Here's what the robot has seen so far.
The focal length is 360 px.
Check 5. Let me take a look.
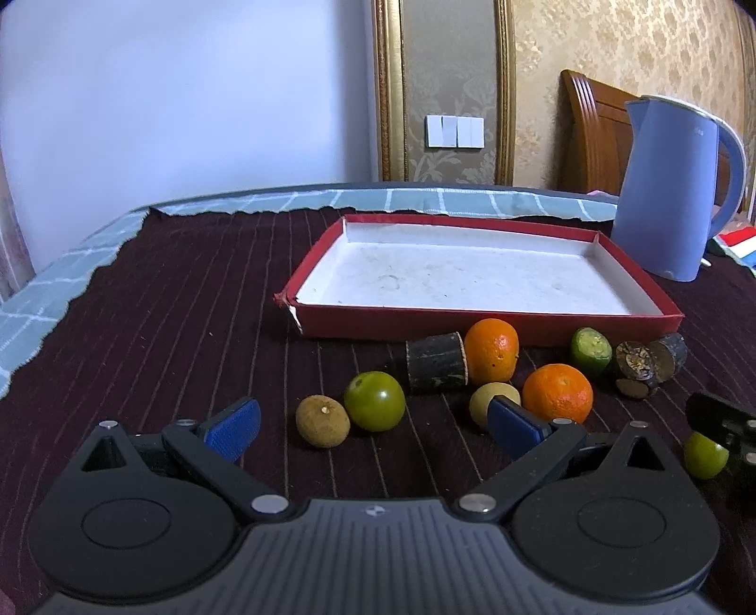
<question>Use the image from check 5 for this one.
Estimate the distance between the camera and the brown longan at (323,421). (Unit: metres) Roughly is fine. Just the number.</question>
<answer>0.17</answer>
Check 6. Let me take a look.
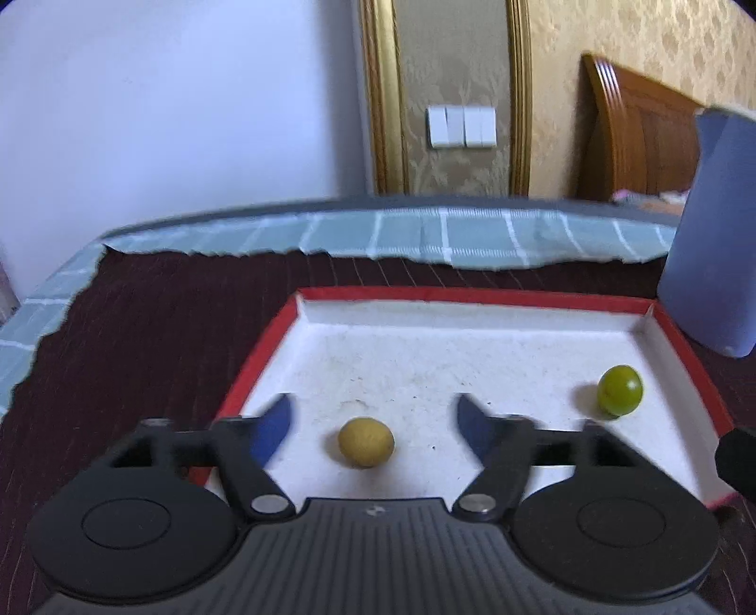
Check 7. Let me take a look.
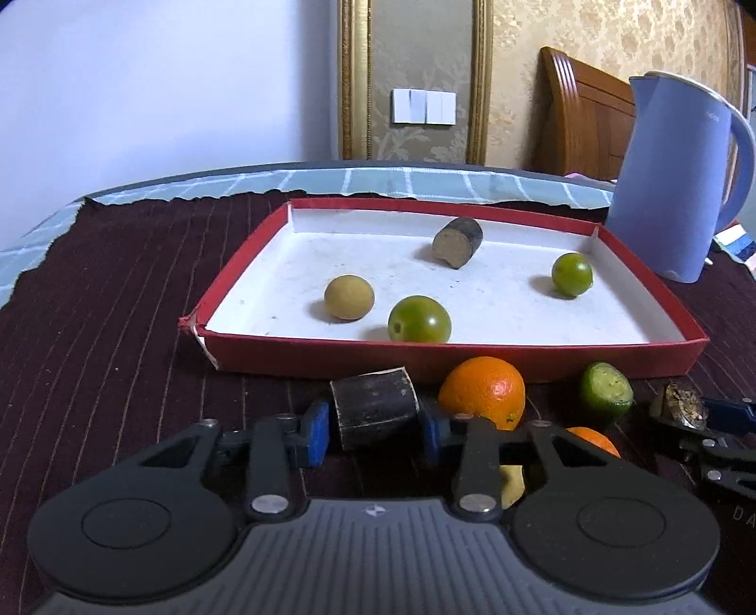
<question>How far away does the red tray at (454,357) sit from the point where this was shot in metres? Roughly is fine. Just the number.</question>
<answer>0.16</answer>
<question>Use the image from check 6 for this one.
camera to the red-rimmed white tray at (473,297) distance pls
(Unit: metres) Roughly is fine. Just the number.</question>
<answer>0.27</answer>
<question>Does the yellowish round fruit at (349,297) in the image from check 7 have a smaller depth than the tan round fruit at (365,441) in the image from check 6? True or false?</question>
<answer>false</answer>
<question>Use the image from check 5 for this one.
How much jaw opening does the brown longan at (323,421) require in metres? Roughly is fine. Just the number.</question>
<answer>0.03</answer>
